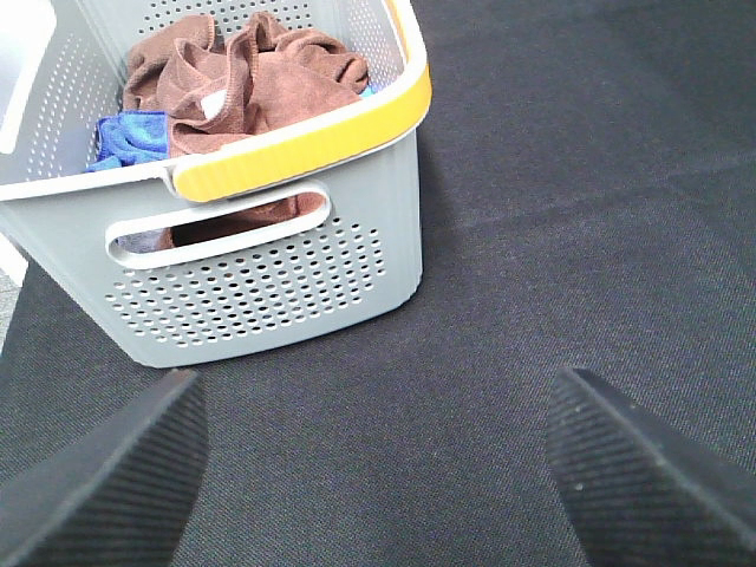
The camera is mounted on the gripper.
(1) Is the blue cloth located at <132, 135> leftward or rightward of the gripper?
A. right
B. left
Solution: B.
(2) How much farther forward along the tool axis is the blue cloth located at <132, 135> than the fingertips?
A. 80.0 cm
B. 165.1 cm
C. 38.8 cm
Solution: C.
